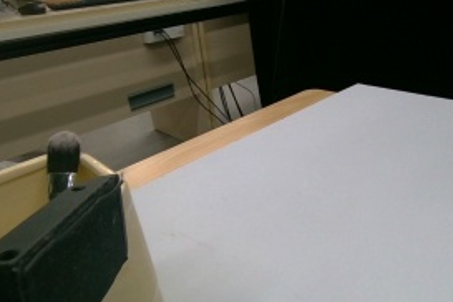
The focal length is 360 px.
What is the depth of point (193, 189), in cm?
36.9
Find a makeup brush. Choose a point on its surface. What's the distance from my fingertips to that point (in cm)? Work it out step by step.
Where the fingertips would meet: at (286, 188), depth ≈ 11.4 cm
Makeup brush: at (63, 143), depth ≈ 19.4 cm
Forward = object depth - fingertip depth = 19.4 - 11.4 = 8.0 cm
Right of the fingertips ≈ -11.4 cm
Down from the fingertips ≈ -1.9 cm
Distance = sqrt(forward^2 + right^2 + down^2) = sqrt(8.0^2 + (-11.4)^2 + (-1.9)^2) = 14.1 cm
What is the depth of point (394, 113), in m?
0.497
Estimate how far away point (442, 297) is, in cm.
22.8
